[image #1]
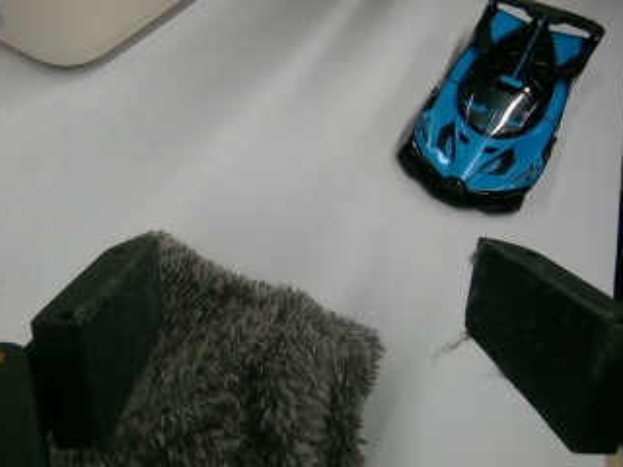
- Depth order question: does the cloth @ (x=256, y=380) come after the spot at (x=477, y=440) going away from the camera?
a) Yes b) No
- b) No
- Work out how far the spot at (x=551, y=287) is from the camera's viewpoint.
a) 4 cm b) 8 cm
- b) 8 cm
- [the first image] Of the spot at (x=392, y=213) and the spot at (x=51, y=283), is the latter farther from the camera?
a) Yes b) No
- b) No
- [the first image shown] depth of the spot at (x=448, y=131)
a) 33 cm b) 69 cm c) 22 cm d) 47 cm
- c) 22 cm
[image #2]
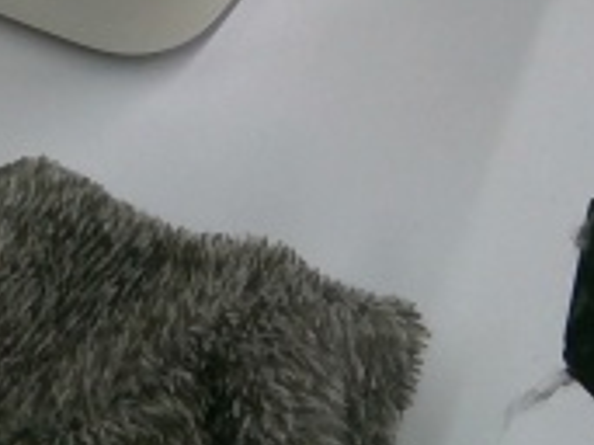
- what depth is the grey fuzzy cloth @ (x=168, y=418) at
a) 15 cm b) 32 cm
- a) 15 cm
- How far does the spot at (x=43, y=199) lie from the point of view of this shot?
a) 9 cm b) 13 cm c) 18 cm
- c) 18 cm
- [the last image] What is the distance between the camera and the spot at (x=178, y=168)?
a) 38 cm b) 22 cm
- b) 22 cm
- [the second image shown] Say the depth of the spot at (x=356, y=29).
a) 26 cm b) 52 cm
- a) 26 cm
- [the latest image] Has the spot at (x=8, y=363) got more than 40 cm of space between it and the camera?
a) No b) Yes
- a) No
